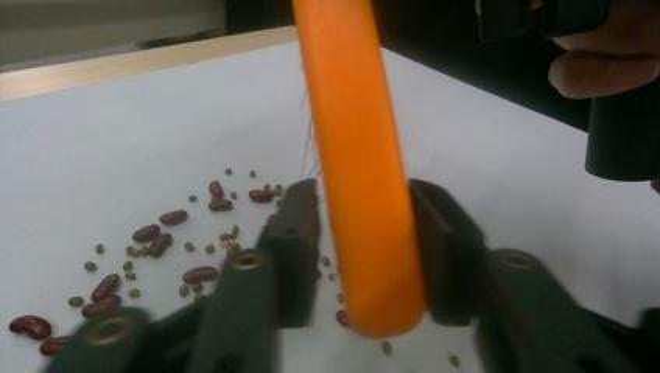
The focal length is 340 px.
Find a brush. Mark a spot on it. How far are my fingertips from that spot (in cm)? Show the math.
Where the fingertips would meet: at (359, 209), depth ≈ 11.4 cm
Brush: at (361, 187), depth ≈ 8.4 cm
Ahead = object depth - fingertip depth = 8.4 - 11.4 = -3.0 cm
Right of the fingertips ≈ -0.2 cm
Down from the fingertips ≈ -0.7 cm
Distance = sqrt(ahead^2 + right^2 + down^2) = sqrt((-3.0)^2 + (-0.2)^2 + (-0.7)^2) = 3.1 cm
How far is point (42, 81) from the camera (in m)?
0.335
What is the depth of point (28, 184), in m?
0.213
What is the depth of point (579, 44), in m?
0.113
